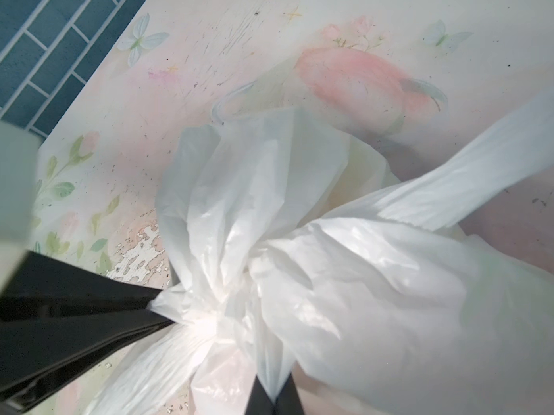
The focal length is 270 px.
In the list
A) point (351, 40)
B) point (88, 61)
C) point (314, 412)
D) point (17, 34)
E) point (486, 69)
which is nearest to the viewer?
point (314, 412)

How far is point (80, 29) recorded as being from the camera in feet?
1.659

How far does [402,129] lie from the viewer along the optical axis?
28.1 centimetres

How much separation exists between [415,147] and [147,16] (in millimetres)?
531

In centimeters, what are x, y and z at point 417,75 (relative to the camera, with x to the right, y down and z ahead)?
(15.0, -13.2, 29.7)

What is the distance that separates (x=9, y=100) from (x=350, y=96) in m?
0.569

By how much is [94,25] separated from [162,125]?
306 millimetres

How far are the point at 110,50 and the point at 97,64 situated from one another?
0.187ft

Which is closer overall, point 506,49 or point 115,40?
point 506,49

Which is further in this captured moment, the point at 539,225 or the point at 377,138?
the point at 377,138

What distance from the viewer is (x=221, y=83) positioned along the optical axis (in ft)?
1.274

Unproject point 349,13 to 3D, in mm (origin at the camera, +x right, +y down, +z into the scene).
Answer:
(93, -234, 359)

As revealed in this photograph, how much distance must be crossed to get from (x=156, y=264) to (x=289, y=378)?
0.279m

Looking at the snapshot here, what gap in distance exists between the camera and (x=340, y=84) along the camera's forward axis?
1.063 ft

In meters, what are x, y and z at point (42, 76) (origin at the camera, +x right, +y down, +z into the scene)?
(-0.425, -0.221, 0.484)

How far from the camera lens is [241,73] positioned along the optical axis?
0.383m

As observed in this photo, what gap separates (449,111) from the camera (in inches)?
10.74

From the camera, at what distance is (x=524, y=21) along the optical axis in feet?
0.926

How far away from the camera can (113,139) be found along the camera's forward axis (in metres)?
0.423

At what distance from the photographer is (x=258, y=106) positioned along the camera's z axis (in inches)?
13.88

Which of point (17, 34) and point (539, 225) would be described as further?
point (17, 34)

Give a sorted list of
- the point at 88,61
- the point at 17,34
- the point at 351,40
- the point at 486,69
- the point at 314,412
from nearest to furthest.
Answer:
the point at 314,412
the point at 486,69
the point at 351,40
the point at 17,34
the point at 88,61

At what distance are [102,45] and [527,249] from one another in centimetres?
72.0
